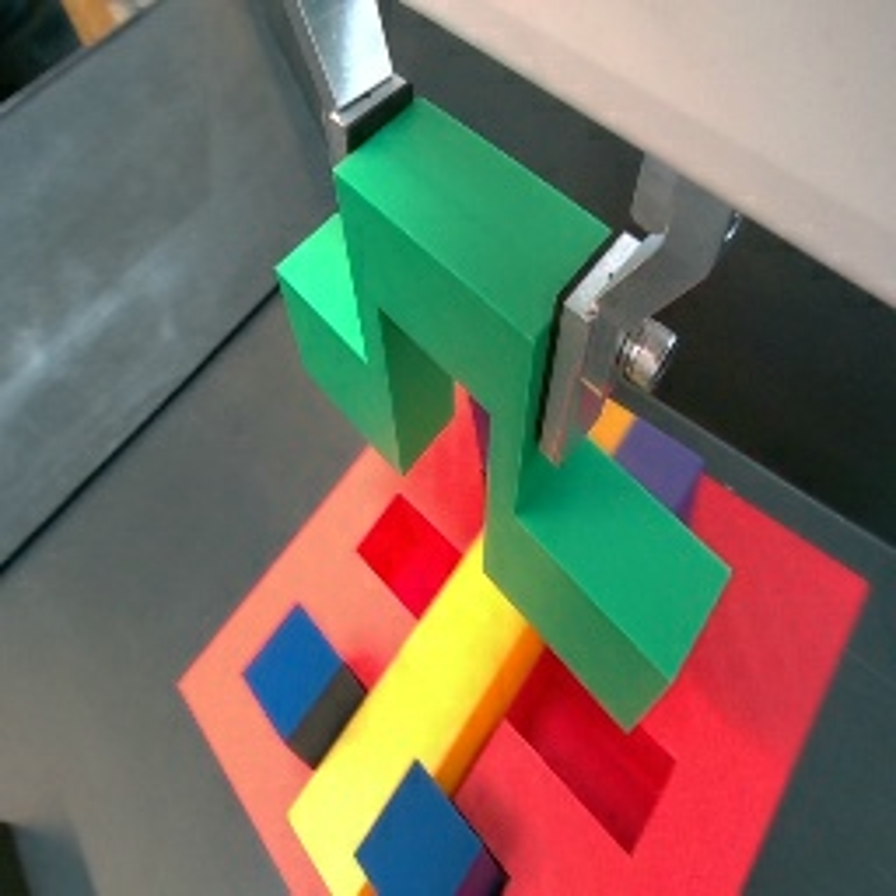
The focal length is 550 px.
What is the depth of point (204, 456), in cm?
42.0
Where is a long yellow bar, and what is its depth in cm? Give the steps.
Pixel: (463, 666)
Endpoints: (371, 691), (472, 761)
Span in pixels = √((472 − 371)² + (761 − 691)²) = 123 px
True span ≈ 4.8 cm
Distance = focal length × true span / span in pixels = 550 × 4.8 / 123 = 21.5 cm
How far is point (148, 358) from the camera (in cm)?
45.1
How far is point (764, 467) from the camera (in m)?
0.321
